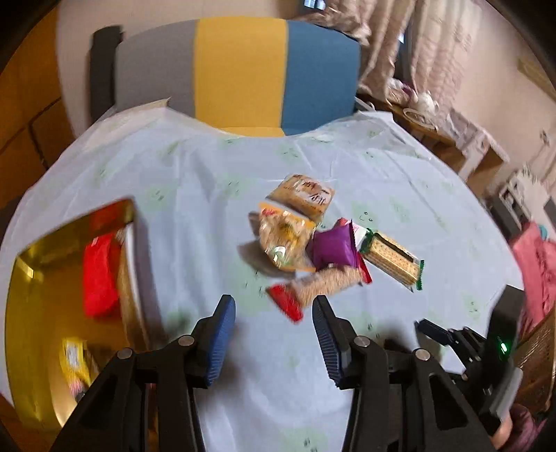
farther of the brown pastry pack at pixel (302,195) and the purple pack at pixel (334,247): the brown pastry pack
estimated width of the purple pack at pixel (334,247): 4.8 cm
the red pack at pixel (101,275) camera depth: 18.6 cm
